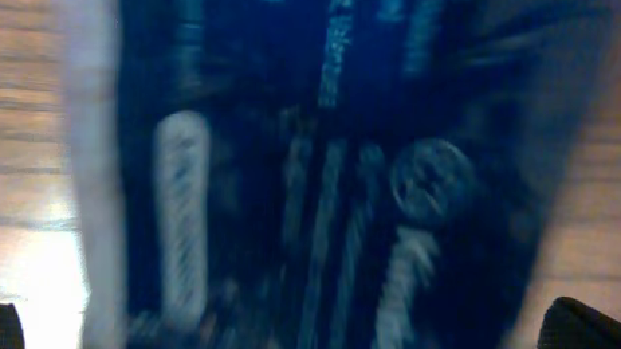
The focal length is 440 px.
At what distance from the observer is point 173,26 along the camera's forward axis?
0.355ft

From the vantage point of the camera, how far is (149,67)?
111mm

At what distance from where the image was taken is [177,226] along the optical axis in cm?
12.6

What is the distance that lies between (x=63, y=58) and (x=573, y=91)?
132 millimetres

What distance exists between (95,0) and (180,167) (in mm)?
47

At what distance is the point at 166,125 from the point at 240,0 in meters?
0.038

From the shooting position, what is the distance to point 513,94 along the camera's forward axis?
0.115 meters

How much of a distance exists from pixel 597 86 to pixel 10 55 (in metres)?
0.152

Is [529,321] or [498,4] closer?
[498,4]

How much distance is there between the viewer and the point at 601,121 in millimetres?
118

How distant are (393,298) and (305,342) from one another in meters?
0.032

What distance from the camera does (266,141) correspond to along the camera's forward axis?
0.118 meters

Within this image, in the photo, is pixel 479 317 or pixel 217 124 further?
pixel 479 317

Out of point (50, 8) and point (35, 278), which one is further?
point (35, 278)

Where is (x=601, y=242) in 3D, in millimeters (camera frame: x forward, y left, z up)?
(129, -83, -19)

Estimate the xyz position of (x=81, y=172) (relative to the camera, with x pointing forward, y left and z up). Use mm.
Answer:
(120, 66, 1)

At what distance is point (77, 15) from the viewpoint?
107mm

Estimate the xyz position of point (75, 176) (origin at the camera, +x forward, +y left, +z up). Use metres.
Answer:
(0.120, 0.067, -0.001)

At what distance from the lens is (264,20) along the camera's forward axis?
0.356 feet

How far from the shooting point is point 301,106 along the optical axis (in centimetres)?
11.6

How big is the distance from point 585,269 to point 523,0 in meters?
0.079
